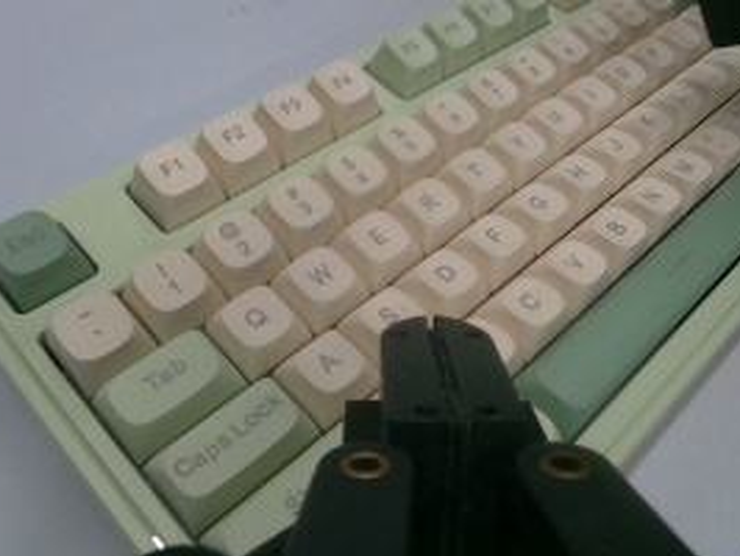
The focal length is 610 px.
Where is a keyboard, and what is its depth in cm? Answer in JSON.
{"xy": [552, 173], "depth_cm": 17.2}
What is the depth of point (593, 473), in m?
0.066
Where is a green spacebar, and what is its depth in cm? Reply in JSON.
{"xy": [582, 368], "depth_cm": 13.8}
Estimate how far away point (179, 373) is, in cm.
12.6
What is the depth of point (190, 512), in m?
0.114
